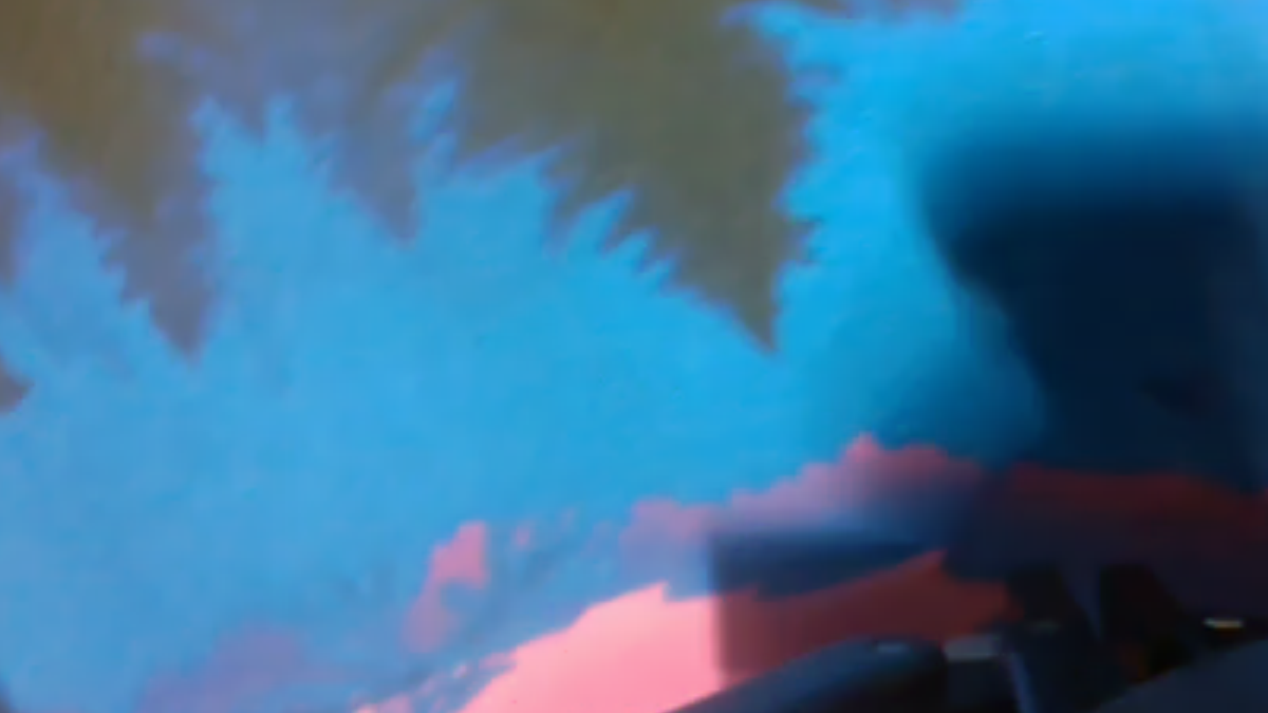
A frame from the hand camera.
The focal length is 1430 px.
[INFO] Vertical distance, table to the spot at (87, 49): 0mm.
